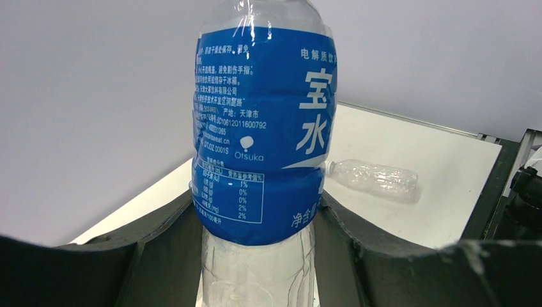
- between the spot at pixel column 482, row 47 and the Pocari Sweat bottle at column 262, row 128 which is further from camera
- The spot at pixel column 482, row 47.
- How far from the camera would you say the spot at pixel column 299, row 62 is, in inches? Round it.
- 3 in.
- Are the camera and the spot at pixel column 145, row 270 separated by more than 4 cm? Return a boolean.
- True
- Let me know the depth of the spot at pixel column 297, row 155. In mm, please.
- 88 mm.
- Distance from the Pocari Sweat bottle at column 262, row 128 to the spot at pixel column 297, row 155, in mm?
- 15 mm.
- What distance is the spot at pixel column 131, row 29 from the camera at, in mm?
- 626 mm.
